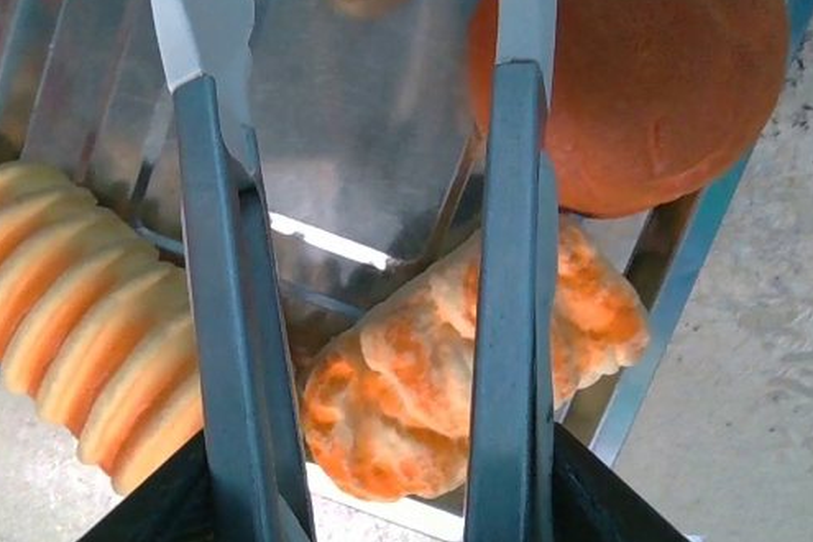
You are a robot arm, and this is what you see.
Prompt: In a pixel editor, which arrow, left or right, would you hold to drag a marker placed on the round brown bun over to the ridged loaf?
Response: left

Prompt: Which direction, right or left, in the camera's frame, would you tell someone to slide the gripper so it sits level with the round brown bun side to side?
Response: right

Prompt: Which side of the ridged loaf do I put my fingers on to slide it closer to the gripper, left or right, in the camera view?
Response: left

